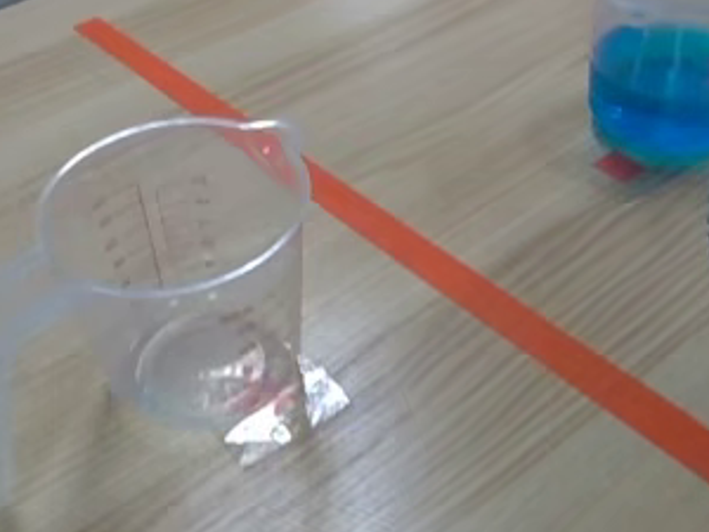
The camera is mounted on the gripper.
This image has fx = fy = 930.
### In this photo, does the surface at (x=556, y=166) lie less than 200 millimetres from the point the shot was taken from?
nope

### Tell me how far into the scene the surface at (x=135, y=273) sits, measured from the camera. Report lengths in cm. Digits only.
35.7

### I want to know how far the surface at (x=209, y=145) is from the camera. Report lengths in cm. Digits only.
34.3

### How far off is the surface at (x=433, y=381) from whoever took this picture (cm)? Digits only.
36.1

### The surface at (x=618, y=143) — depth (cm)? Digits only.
45.7

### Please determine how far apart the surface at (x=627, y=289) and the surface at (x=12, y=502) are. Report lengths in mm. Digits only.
253

